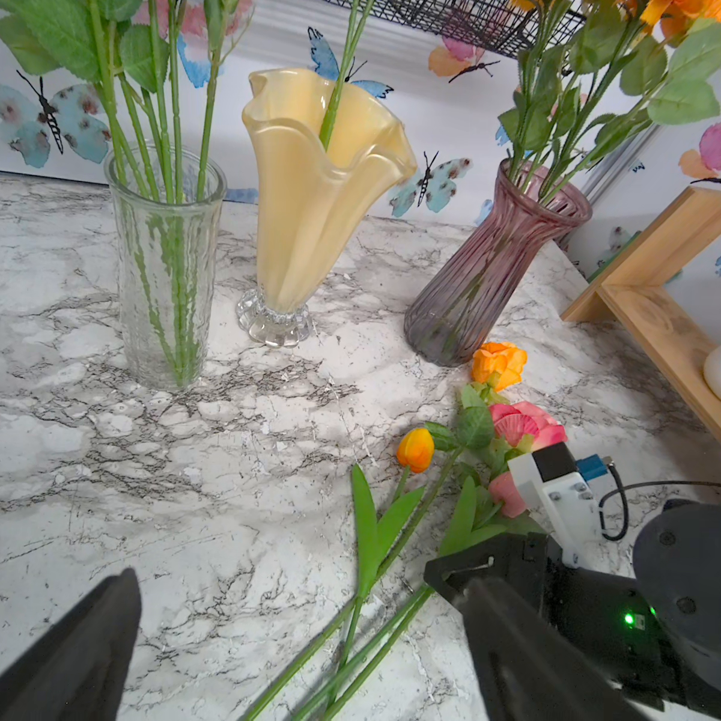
lens-to-ribbed purple vase at (453,313) distance - 18.4 inches
the ribbed purple vase at (453,313) horizontal side vs hand - Right
